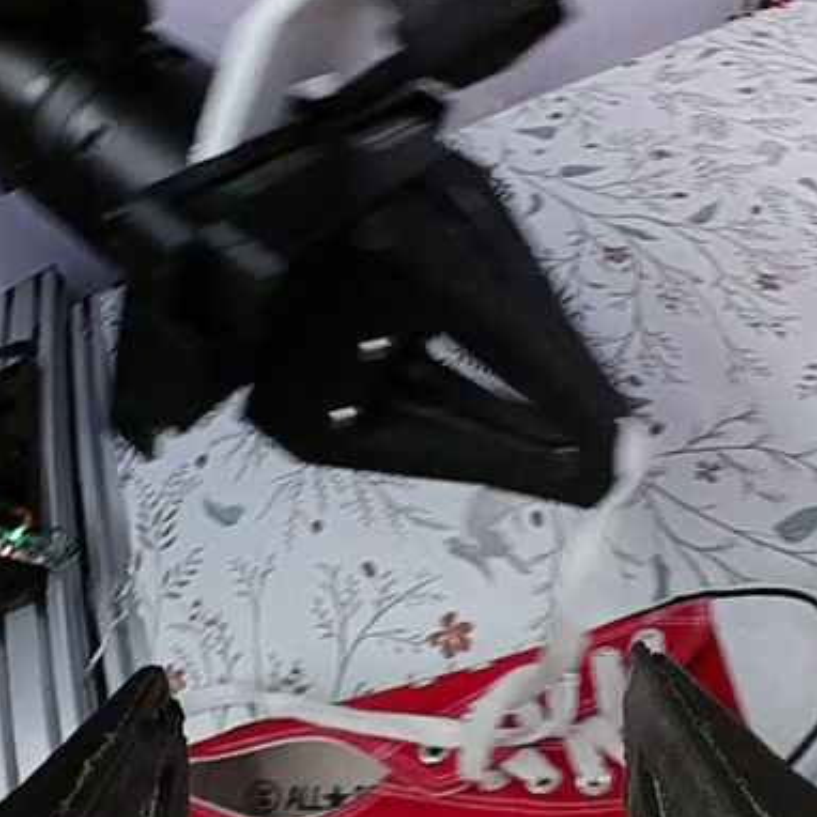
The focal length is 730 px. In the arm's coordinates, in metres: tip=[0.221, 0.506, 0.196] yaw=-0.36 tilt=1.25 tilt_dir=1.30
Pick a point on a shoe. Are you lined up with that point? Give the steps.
Shoe: pixel (360, 775)
Going straight down, the gripper lands at: (520, 813)
Gap right in the image: about -0.049 m
Gap up in the image: about 0.016 m
Image right, in the arm's axes = (cos(yaw), sin(yaw)) = (cos(-0.36), sin(-0.36)) = (0.936, -0.352)
Image up, in the arm's axes = (-sin(yaw), cos(yaw)) = (0.352, 0.936)
Move = gap right * image right + gap up * image up = -0.049 * (0.936, -0.352) + 0.016 * (0.352, 0.936) = (-0.040, 0.032) m
Target = tip + move = (0.221, 0.506) + (-0.040, 0.032) = (0.181, 0.538) m
Distance to move = sqrt((-0.040)^2 + 0.032^2) = 0.051 m
Lined up (within 0.02 m)? 0.051 >= 0.02, so no
